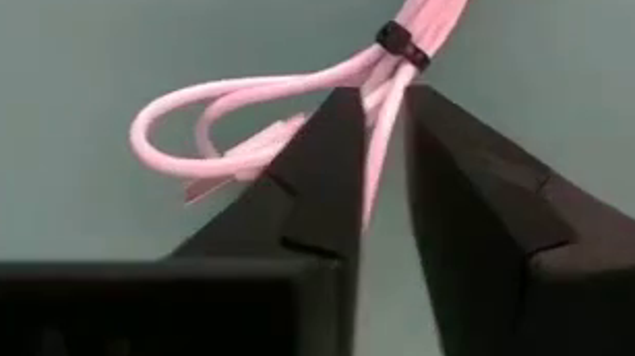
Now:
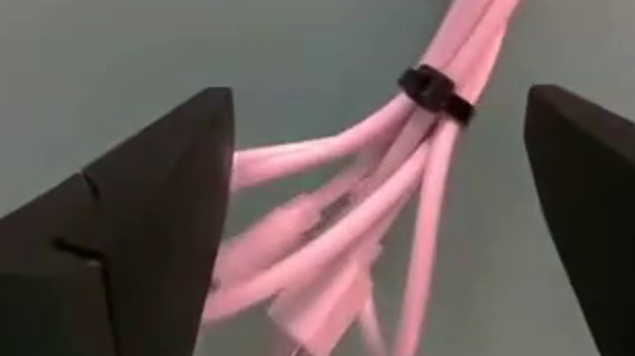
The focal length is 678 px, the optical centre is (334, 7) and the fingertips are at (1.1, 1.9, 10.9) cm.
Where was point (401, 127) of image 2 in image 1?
[373, 67]
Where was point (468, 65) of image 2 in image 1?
[424, 25]
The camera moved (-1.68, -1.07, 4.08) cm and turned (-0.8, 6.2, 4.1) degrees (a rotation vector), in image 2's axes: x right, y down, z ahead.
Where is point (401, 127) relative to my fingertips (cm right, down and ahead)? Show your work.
In image 1: (373, 67)
Lens distortion: small
Corrected for the turn = (373, 67) rotated by (0.8, -6.2, -4.1) degrees = (303, 57)
Parallax in x = 303 − 401 = -98 px
Pixels from centre = 303 − 334 = -31 px
Depth = (focal length × move right − pixels from centre × move ahead) ÷ parallax = (678 × (-1.68) − (-31) × 4.08) ÷ (-98) = (-1139.04 − (-126.48)) ÷ (-98) = -1012.56 ÷ (-98) = 10.3 cm
Right of the camera = (x − centre x) × depth ÷ focal length = (401 − 334) × 10.3 ÷ 678 = 1.0 cm
Down from the camera = (y − centre y) × depth ÷ focal length = (127 − 7) × 10.3 ÷ 678 = 1.8 cm
From the fingertips = (right, down, depth) − fingertips = (1.0, 1.8, 10.3) − (1.1, 1.9, 10.9) = (-0.1, -0.1, -0.6) cm
Between the fingers? yes
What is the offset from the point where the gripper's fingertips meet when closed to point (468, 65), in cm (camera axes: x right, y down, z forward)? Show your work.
In image 1: (424, 25)
Lens distortion: small
Corrected for the turn = (424, 25) rotated by (0.8, -6.2, -4.1) degrees = (351, 12)
Parallax in x = 351 − 468 = -117 px
Pixels from centre = 351 − 334 = 17 px
Depth = (focal length × move right − pixels from centre × move ahead) ÷ parallax = (678 × (-1.68) − 17 × 4.08) ÷ (-117) = (-1139.04 − 69.36) ÷ (-117) = -1208.4 ÷ (-117) = 10.3 cm
Right of the camera = (x − centre x) × depth ÷ focal length = (468 − 334) × 10.3 ÷ 678 = 2.0 cm
Down from the camera = (y − centre y) × depth ÷ focal length = (65 − 7) × 10.3 ÷ 678 = 0.9 cm
From the fingertips = (right, down, depth) − fingertips = (2.0, 0.9, 10.3) − (1.1, 1.9, 10.9) = (0.9, -1.0, -0.6) cm
Between the fingers? maybe
